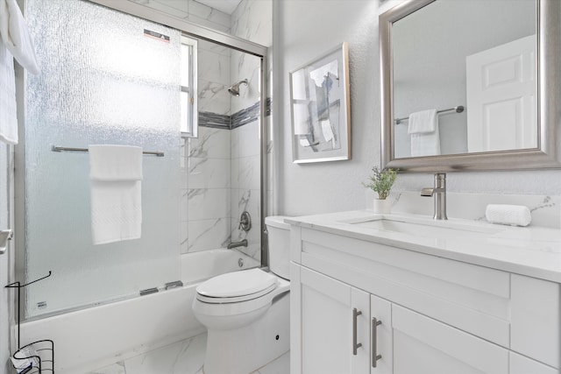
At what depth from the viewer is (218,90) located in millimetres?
2670

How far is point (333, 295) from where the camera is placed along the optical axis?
3.00ft

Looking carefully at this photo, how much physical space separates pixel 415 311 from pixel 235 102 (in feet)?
7.89

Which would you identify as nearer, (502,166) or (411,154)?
(502,166)

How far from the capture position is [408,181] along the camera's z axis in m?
1.25

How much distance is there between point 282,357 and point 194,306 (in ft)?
2.10

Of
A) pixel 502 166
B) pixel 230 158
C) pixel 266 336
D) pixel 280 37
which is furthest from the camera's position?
pixel 230 158

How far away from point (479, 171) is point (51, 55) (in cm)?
207

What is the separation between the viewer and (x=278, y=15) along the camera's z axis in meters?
2.05

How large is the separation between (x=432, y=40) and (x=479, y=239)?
2.91 ft

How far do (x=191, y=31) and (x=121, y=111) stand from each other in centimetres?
73

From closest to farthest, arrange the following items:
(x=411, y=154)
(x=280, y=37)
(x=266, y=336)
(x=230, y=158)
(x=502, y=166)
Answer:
(x=502, y=166) → (x=411, y=154) → (x=266, y=336) → (x=280, y=37) → (x=230, y=158)

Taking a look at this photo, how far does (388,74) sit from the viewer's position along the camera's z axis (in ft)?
4.23

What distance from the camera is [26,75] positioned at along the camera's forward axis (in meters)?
1.36

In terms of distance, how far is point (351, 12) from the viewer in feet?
4.91

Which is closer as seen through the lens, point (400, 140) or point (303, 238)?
point (303, 238)

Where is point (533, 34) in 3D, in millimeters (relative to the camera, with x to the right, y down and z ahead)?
(816, -492, 879)

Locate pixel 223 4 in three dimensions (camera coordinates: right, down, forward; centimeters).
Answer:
(-54, -173, 258)

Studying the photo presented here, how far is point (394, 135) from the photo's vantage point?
128 centimetres

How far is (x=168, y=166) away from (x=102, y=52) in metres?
0.73

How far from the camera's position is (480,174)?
1.02 meters

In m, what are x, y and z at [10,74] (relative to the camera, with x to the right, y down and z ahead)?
(-0.99, -0.41, 1.00)

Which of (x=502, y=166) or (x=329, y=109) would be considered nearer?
(x=502, y=166)
